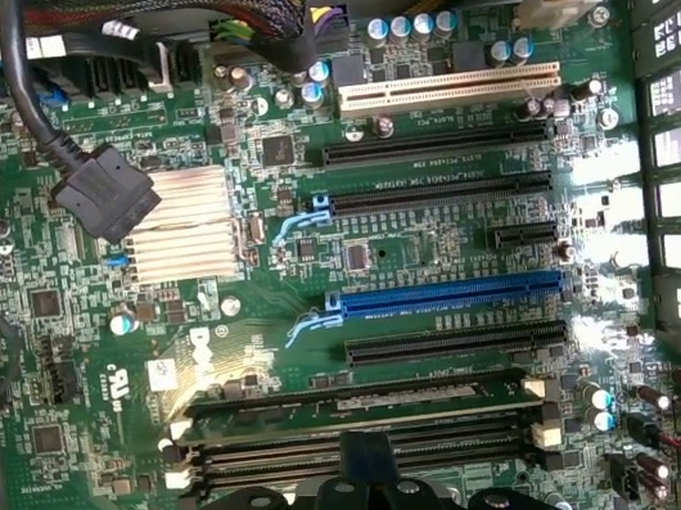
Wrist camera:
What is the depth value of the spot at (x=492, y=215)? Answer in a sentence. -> It's 8.5 inches away.
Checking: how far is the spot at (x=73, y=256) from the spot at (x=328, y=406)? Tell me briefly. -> Close to 4.9 inches.
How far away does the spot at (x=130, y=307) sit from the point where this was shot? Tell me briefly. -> Somewhere near 8.4 inches.
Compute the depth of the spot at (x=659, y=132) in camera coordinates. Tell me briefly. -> Roughly 8.2 inches from the viewpoint.
